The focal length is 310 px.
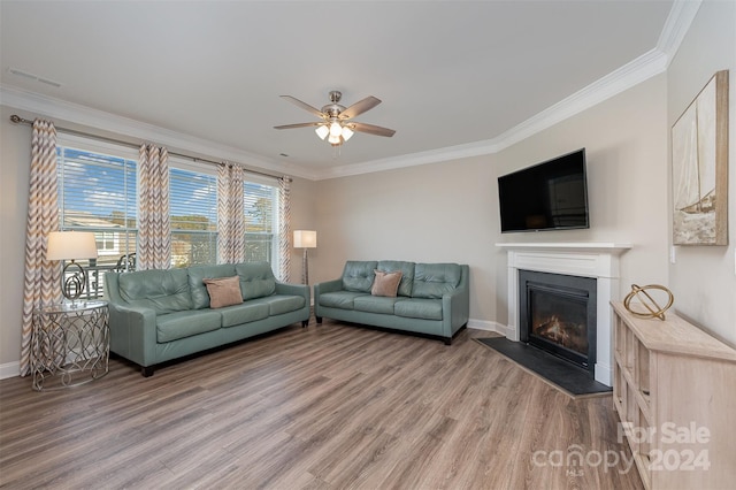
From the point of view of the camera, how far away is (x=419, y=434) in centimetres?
211

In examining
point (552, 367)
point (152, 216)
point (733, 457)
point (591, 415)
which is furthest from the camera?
point (152, 216)

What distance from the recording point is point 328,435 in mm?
2098

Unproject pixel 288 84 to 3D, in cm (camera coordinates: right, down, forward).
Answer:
(-73, -146, 286)

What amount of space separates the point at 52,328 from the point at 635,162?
5604 millimetres

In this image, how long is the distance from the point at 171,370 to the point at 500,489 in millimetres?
3068

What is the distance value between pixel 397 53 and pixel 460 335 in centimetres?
350

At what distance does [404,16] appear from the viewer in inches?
79.4

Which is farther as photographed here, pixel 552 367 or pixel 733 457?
pixel 552 367

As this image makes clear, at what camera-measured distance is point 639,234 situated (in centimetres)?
264

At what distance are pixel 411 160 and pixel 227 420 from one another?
434cm

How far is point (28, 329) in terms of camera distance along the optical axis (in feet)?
10.0

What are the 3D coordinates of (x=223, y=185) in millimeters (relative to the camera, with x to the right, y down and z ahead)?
(-2175, -892, 4715)

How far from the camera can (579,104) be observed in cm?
316

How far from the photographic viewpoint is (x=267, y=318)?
4141mm

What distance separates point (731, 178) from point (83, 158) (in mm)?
5278

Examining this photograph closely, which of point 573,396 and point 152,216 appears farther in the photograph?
point 152,216

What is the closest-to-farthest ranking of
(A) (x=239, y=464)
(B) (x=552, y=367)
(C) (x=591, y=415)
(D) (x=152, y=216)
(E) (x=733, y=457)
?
(E) (x=733, y=457) < (A) (x=239, y=464) < (C) (x=591, y=415) < (B) (x=552, y=367) < (D) (x=152, y=216)

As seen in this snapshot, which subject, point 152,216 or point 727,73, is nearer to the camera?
point 727,73

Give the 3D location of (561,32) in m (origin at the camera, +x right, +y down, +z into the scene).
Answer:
(1.35, -1.48, 2.19)

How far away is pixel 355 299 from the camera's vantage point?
15.2 feet

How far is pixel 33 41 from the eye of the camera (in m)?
2.28

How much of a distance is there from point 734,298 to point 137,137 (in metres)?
5.35
